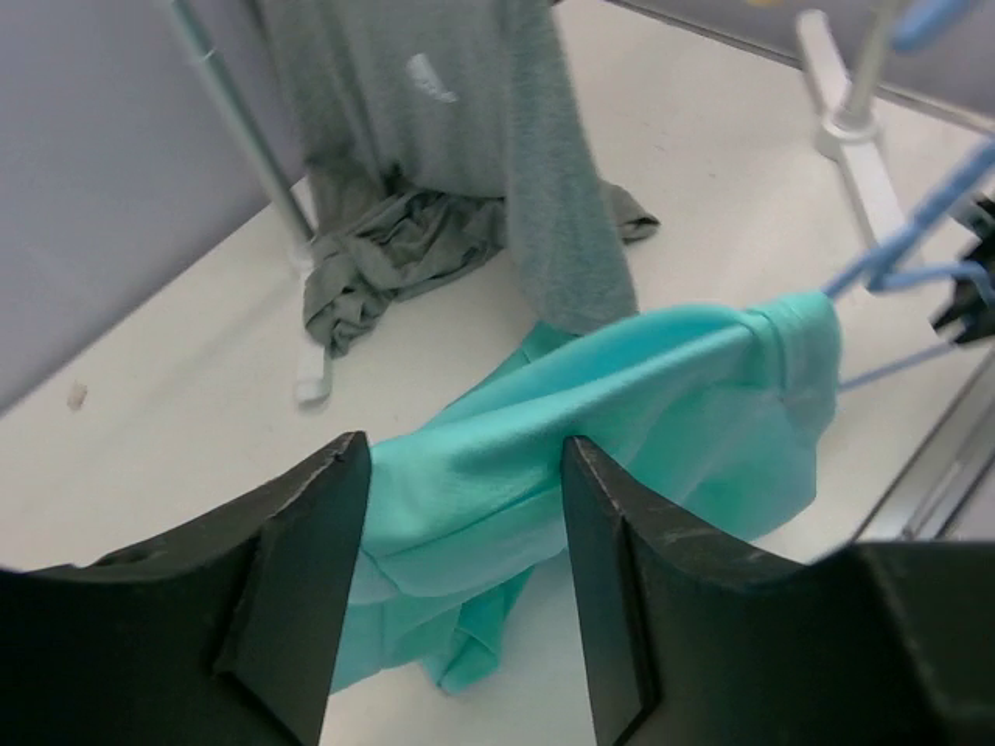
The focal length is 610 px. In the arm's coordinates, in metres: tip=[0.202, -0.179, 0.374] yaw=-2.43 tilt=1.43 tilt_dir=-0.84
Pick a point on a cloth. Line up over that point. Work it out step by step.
Cloth: at (709, 400)
Where the gripper would land: (464, 447)
Gap right in the picture ≈ 0.064 m
Gap up in the picture ≈ 0.020 m
Picture right, in the arm's axes = (cos(yaw), sin(yaw)) = (cos(-2.43), sin(-2.43)) = (-0.757, -0.653)
Picture up, in the arm's axes = (-sin(yaw), cos(yaw)) = (0.653, -0.757)
Move = gap right × picture right + gap up × picture up = 0.064 × (-0.757, -0.653) + 0.020 × (0.653, -0.757) = (-0.035, -0.057) m
Goal = tip + move = (0.202, -0.179) + (-0.035, -0.057) = (0.167, -0.236) m
Distance to move = √((-0.035)² + (-0.057)²) = 0.067 m
Lined up to begin with (within 0.02 m)? 0.067 ≥ 0.02, so no
